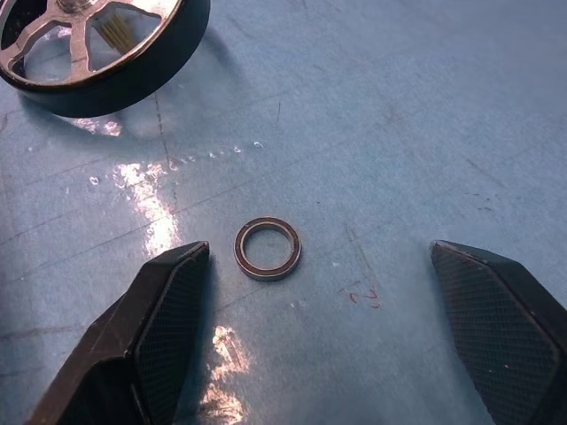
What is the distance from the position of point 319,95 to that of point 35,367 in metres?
0.13

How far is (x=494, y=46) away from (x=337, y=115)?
0.09m

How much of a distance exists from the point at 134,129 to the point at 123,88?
2.0 cm

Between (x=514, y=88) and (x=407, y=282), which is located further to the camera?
(x=514, y=88)

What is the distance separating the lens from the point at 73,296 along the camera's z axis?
0.338 ft

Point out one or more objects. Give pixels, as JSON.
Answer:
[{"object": "small ring", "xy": [267, 249]}]

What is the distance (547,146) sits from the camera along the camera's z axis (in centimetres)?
13.5

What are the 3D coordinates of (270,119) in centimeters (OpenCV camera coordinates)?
(-0.2, -3.6, 13.6)

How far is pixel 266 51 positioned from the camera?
6.07 inches

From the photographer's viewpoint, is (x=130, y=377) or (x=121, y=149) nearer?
(x=130, y=377)

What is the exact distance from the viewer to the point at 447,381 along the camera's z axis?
0.09 meters

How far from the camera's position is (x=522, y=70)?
15.7 centimetres

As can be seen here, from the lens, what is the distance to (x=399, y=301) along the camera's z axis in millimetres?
103

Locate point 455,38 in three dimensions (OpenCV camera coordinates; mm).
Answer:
(86, -84, 166)

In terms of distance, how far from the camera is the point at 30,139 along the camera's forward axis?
0.13 meters

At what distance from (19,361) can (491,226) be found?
14.8cm

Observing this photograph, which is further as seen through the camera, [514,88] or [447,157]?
[514,88]

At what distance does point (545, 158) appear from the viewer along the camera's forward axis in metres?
0.13
